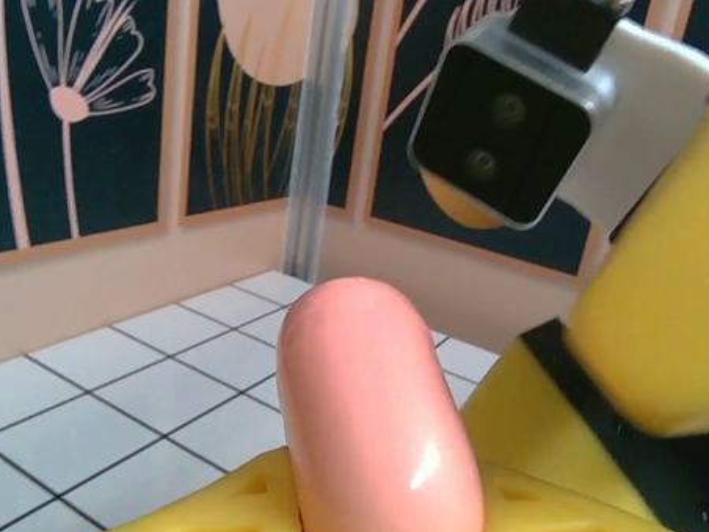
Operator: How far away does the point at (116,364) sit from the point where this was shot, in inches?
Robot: 25.0 in
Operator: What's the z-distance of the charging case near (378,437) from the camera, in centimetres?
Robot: 6.5 cm
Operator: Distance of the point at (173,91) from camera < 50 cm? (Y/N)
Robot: N
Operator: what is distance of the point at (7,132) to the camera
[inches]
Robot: 21.7 in
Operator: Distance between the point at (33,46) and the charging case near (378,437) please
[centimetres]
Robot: 59.8 cm
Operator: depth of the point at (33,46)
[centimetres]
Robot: 54.8 cm
